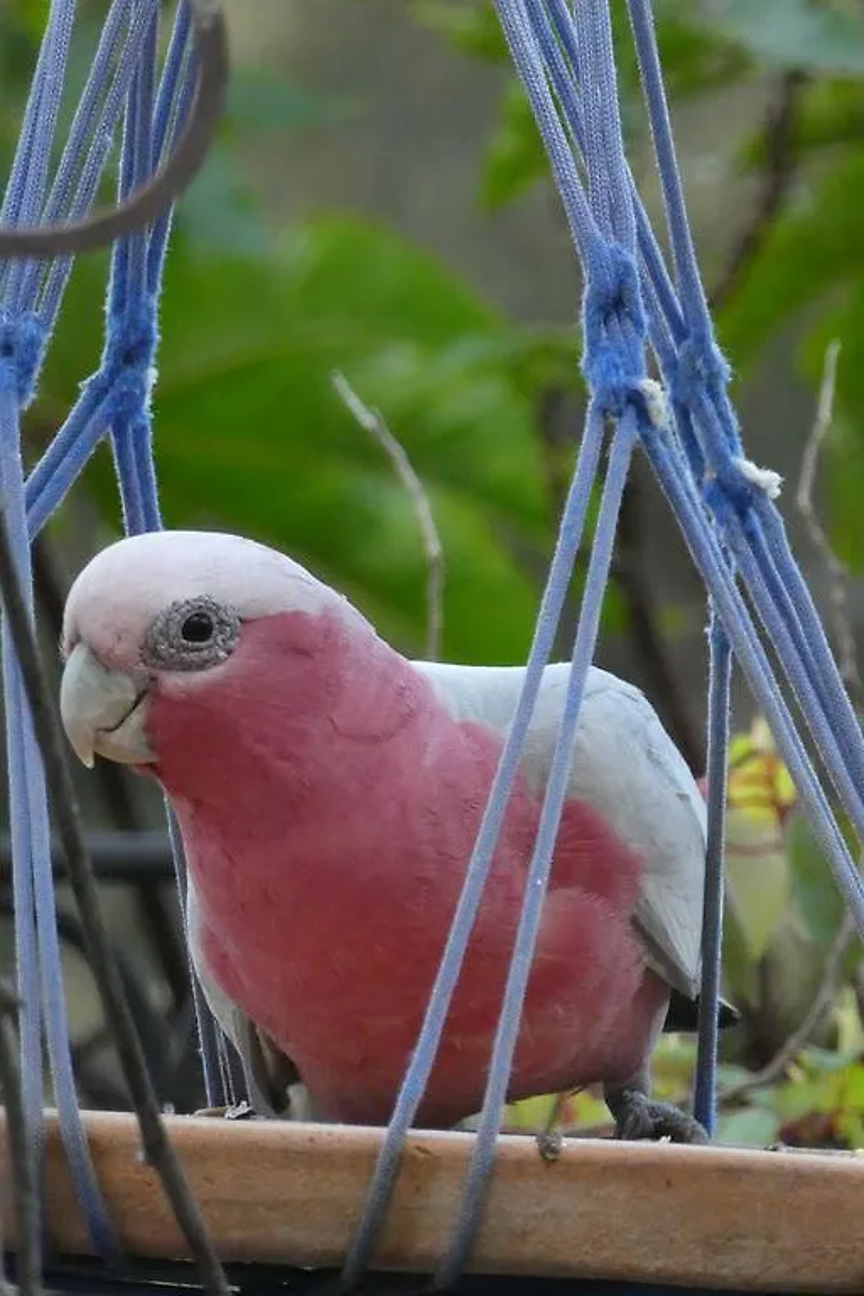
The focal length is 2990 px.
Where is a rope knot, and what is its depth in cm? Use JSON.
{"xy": [615, 333], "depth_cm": 79.0}
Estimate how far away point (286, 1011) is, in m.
0.843
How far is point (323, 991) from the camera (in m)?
0.831
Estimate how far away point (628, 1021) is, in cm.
89.4
